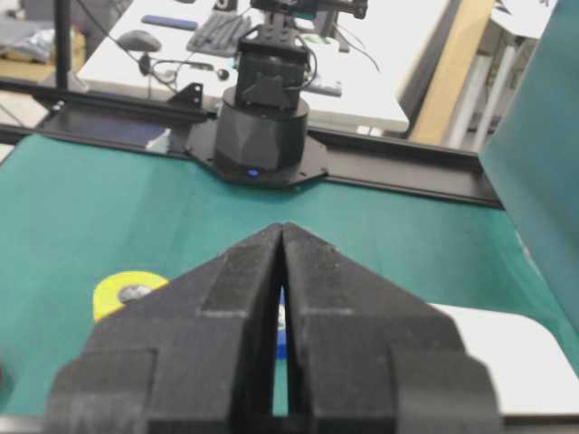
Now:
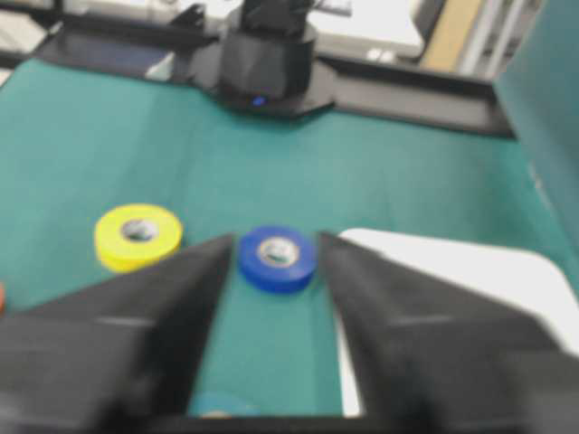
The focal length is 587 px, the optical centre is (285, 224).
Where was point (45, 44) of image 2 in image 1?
[47, 121]
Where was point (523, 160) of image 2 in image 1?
[510, 228]
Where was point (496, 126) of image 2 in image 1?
[483, 196]
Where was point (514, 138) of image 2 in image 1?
[501, 207]
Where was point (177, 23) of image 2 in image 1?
[175, 100]
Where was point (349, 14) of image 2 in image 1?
[339, 95]
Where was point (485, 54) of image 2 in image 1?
[469, 131]
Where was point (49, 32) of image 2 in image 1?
[50, 110]
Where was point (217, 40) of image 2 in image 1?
[213, 116]
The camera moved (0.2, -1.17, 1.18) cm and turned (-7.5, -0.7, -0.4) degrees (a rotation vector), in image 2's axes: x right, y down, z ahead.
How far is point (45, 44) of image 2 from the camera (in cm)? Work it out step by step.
In image 1: (47, 121)
Lens distortion: small
With the camera's turn undone = (47, 121) rotated by (7.5, 0.7, 0.4) degrees = (49, 38)
Shift in y = 38 - 44 = -6 px, too small to triangulate
Depth ≈ 79.2 cm
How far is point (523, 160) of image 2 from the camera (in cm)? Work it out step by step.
In image 1: (510, 228)
Lens distortion: small
With the camera's turn undone = (510, 228) rotated by (7.5, 0.7, 0.4) degrees = (520, 152)
Shift in y = 152 - 160 = -8 px, too small to triangulate
Depth ≈ 78.9 cm
